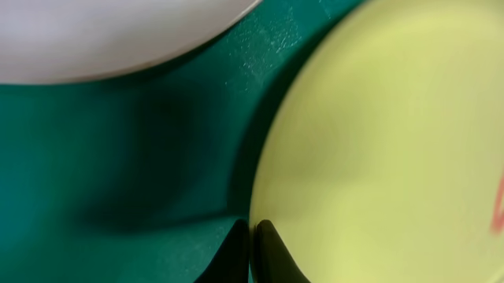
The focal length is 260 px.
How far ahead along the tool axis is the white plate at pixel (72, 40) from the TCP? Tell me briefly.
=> Approx. 1.3 cm.
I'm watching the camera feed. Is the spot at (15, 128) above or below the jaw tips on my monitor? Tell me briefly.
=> The spot at (15, 128) appears above the jaw tips in the shot.
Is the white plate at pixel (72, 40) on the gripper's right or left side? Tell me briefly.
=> Left for the white plate at pixel (72, 40).
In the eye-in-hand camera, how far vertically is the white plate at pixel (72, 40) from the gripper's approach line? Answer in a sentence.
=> Shift 6.6 cm up to line up.
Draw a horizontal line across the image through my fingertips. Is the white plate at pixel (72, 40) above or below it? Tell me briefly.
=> The white plate at pixel (72, 40) appears above the fingertips in the image.
